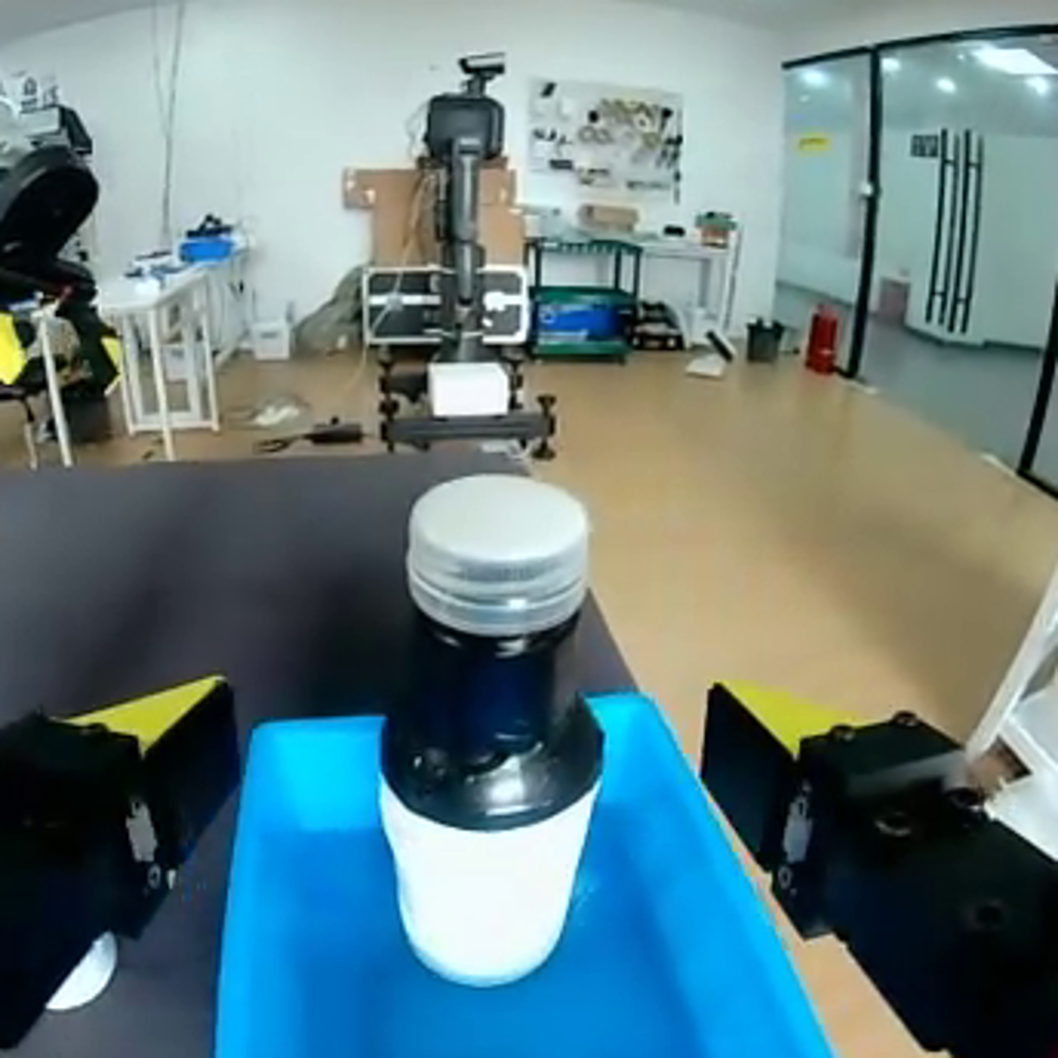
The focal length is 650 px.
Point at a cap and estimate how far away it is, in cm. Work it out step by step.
Position in the image: (496, 561)
Edges: (410, 556), (585, 556)
Size in pixels = 585 - 410 = 175 px
True size ≈ 3.7 cm
Depth = focal length × true size / size in pixels = 650 × 3.7 / 175 = 13.7 cm
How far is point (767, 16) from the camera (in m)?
3.690
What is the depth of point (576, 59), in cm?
384.9
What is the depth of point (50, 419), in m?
2.408
